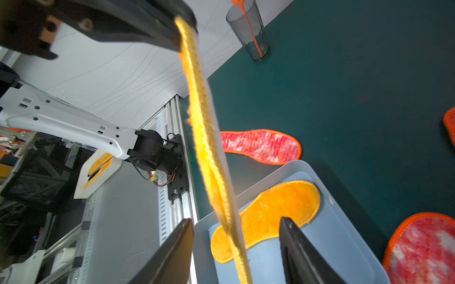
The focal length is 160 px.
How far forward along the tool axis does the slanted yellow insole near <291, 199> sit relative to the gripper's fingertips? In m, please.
0.148
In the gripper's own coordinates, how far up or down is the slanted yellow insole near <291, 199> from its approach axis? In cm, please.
13.1 down
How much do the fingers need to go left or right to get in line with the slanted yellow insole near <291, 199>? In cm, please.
10.4 right
